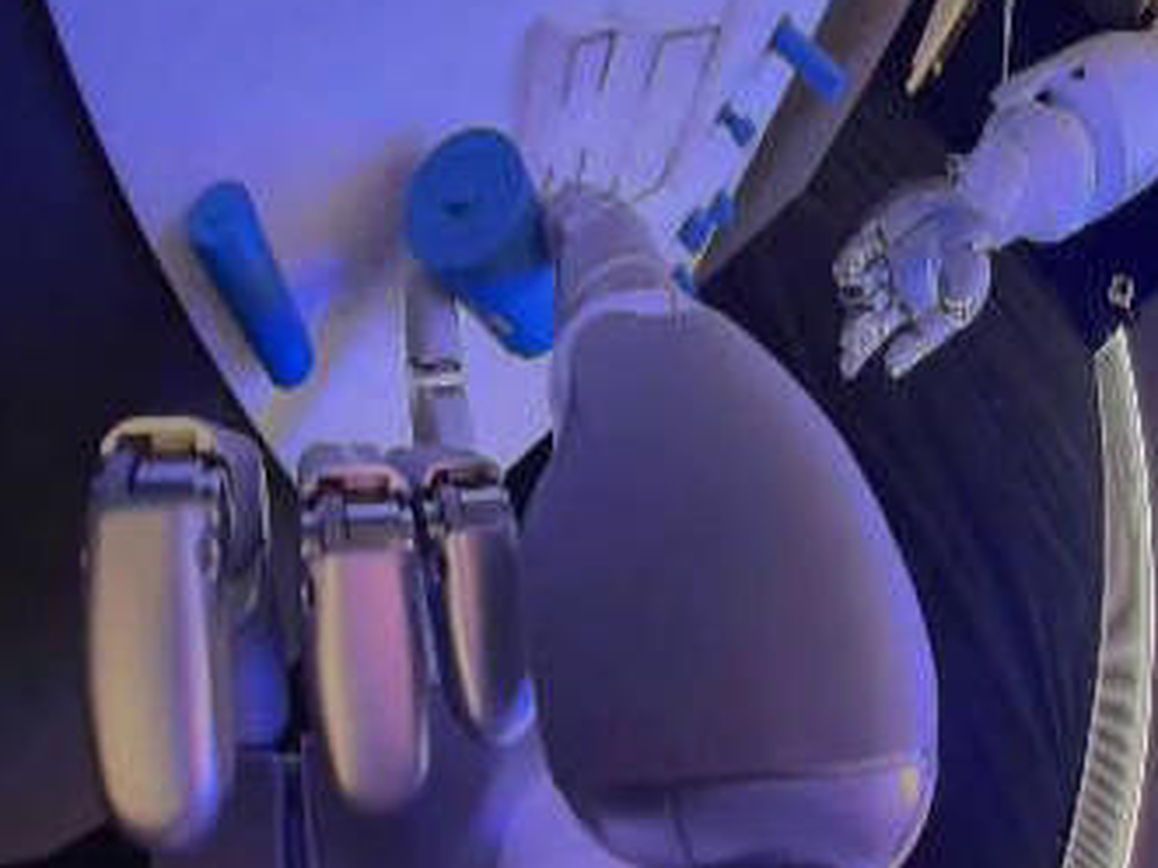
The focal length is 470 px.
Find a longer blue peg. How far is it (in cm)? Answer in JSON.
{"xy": [243, 278], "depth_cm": 8.4}
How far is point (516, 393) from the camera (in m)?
0.292
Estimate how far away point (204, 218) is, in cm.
7.8
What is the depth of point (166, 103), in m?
0.066
